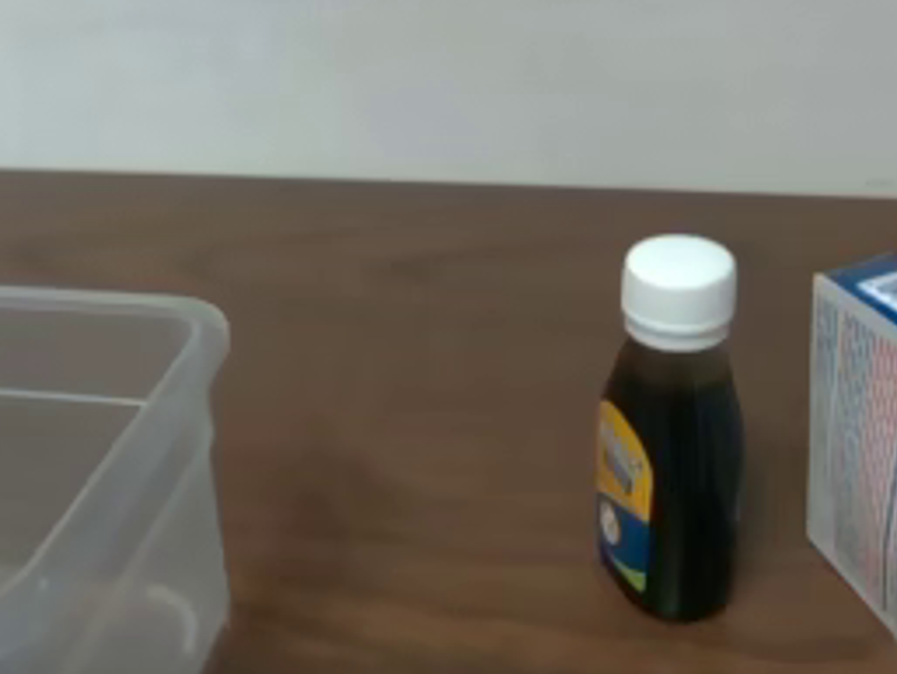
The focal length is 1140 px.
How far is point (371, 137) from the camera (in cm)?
62.1
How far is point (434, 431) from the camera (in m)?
0.425
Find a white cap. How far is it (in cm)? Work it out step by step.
Position in the image: (678, 284)
Edges: (678, 235), (678, 350)
Apparent size = 350 - 235 = 115 px
True size ~ 3.1 cm
Distance = focal length * true size / apparent size = 1140 * 3.1 / 115 = 30.7 cm
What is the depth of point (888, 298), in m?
0.296
